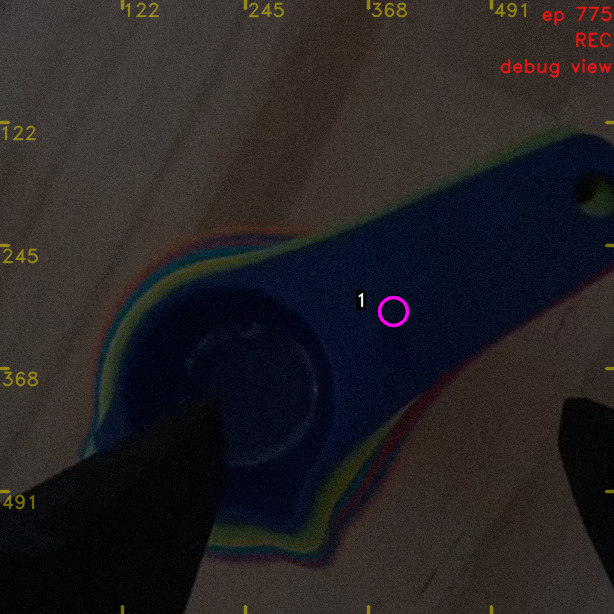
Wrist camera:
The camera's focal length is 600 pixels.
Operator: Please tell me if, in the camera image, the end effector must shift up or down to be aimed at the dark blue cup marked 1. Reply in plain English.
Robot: The gripper should go up.
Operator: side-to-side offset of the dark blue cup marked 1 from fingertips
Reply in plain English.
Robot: 0.1 centimetres left, more or less.
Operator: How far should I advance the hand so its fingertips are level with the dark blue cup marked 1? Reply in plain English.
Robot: 2.4 centimetres ahead.
